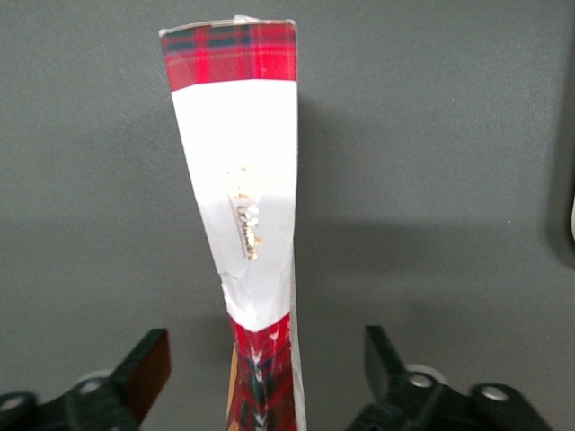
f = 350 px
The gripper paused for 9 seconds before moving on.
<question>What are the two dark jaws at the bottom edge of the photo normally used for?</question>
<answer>gripping objects</answer>
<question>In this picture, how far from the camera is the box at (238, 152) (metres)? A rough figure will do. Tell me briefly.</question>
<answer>Its depth is about 0.10 meters.</answer>
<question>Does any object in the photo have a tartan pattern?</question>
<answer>yes</answer>
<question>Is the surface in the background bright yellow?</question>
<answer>no, it's grey</answer>
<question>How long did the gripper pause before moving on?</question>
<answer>9 seconds</answer>
